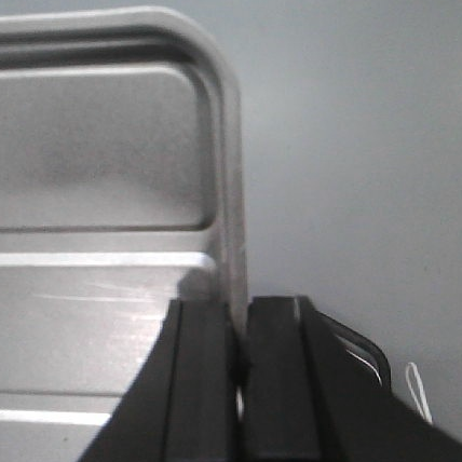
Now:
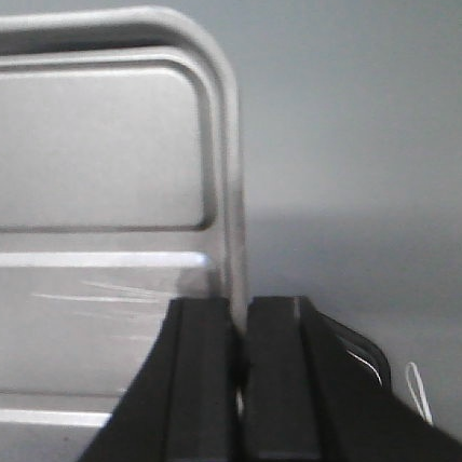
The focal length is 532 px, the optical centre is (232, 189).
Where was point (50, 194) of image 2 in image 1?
[53, 195]
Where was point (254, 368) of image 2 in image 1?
on the gripper
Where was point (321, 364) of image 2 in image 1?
on the gripper
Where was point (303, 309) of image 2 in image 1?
on the gripper
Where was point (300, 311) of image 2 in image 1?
on the gripper
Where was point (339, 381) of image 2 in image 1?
on the gripper
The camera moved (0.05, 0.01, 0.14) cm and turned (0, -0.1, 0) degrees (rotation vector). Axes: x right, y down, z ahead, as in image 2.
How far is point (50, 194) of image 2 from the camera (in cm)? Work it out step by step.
Same point in image 1: (53, 195)
Lens distortion: small
With the camera's turn undone = (53, 195) rotated by (0, 0.1, 0) degrees = (54, 195)
Parallax in x = 54 - 50 = 4 px, too small to triangulate
Depth: about 14.0 cm
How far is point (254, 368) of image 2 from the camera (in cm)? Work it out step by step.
Same point in image 1: it moves with the camera, so can't triangulate
Depth: about 9.1 cm
